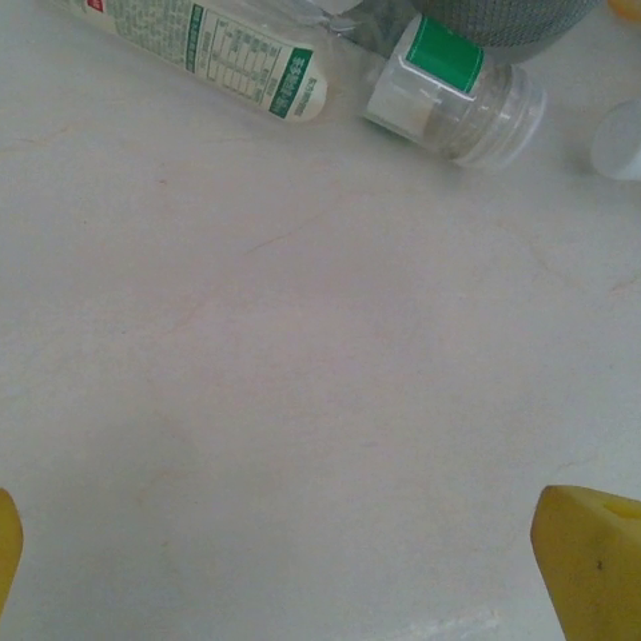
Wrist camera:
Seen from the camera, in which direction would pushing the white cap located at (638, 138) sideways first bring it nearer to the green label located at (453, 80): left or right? left
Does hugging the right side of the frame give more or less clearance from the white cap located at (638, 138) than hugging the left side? less
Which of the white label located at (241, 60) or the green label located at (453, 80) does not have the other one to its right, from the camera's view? the green label
